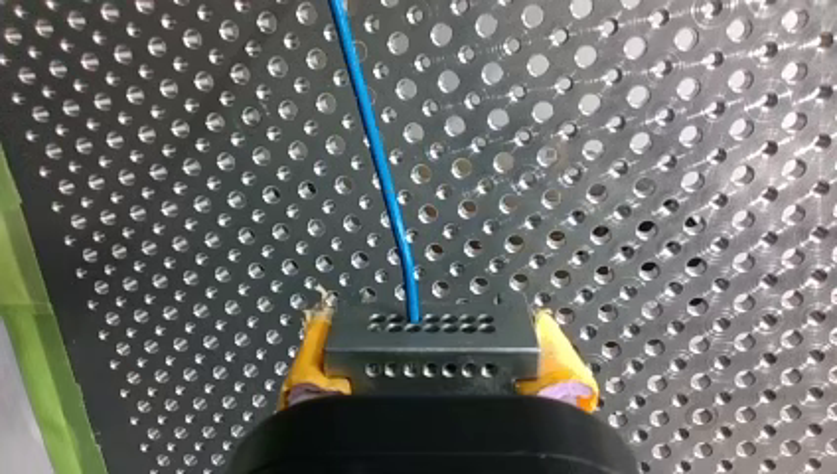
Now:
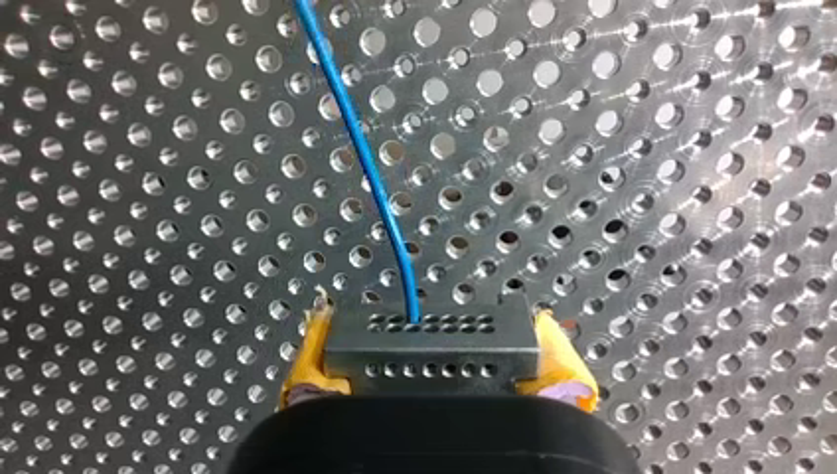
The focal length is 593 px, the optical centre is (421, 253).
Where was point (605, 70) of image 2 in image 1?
[688, 139]
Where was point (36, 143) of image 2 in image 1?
[224, 195]
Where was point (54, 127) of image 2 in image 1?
[239, 183]
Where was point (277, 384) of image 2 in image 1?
hidden
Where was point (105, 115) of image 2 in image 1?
[280, 174]
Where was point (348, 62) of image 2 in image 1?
[476, 134]
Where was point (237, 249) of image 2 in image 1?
[379, 278]
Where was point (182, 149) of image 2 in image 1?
[340, 200]
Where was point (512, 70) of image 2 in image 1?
[610, 139]
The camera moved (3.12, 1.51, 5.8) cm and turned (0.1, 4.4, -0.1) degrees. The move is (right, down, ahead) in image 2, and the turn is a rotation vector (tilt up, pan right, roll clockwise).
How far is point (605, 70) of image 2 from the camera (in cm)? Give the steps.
Match in image 1: (688, 139)
Lens distortion: small
Without the rotation = (688, 139) rotated by (-0.1, -4.4, 0.1) degrees = (635, 144)
Disparity in y = 144 − 70 = 74 px
Pixels from centre = 144 − 253 = -109 px
Depth = (focal length × move down − pixels from centre × move ahead) ÷ disparity = (593 × 1.51 − (-109) × 5.8) ÷ 74 = (895.43 − (-632.2)) ÷ 74 = 1527.63 ÷ 74 = 20.6 cm
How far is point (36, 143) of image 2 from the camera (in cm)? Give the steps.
Match in image 1: (224, 195)
Lens distortion: small
Without the rotation = (224, 195) rotated by (-0.1, -4.4, 0.1) degrees = (172, 194)
Disparity in x = 172 − 36 = 136 px
Pixels from centre = 172 − 421 = -249 px
Depth = (focal length × move right − pixels from centre × move ahead) ÷ disparity = (593 × 3.12 − (-249) × 5.8) ÷ 136 = (1850.16 − (-1444.2)) ÷ 136 = 3294.36 ÷ 136 = 24.2 cm
